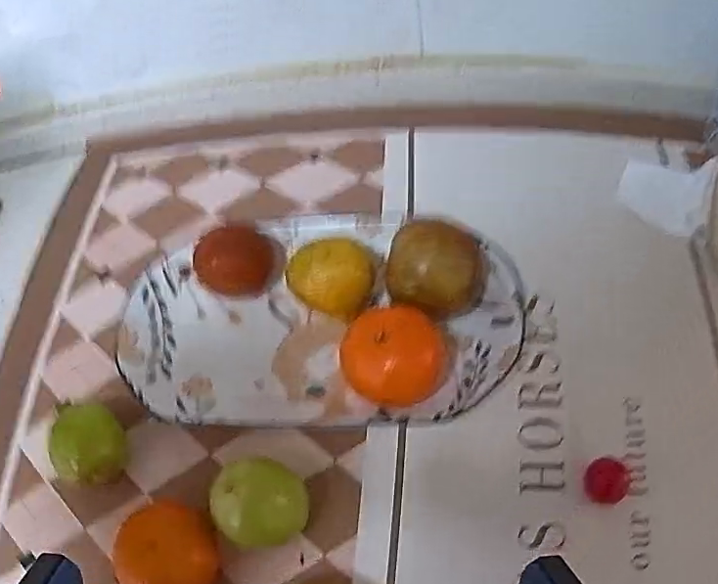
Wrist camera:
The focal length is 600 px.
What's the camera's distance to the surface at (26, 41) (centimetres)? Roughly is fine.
It's roughly 49 cm from the lens.
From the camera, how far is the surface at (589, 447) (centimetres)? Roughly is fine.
Depth: 35 cm.
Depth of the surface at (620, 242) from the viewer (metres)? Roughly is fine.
I'd say 0.44 m.
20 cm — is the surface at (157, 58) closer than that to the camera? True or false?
false
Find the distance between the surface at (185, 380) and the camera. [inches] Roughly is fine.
It's 16 in away.
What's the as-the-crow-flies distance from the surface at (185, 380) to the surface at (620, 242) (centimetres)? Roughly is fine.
Around 34 cm.
